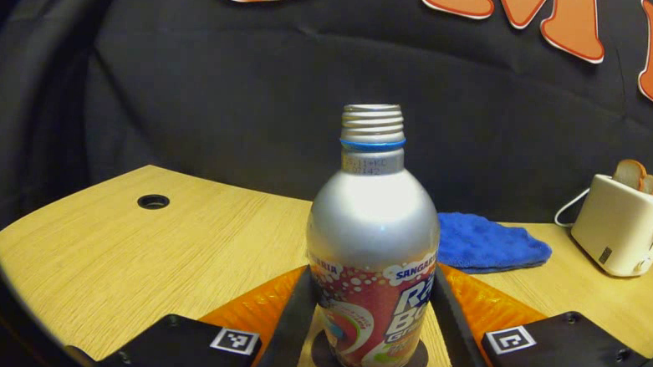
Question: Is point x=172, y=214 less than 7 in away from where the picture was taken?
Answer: no

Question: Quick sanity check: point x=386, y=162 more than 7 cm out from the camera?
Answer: yes

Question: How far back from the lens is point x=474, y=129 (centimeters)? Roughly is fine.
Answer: approximately 36 cm

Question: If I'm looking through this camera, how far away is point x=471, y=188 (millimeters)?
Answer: approximately 403 mm

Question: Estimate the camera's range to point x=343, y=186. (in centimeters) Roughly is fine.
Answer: approximately 10 cm

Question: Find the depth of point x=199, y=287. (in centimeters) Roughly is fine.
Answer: approximately 23 cm

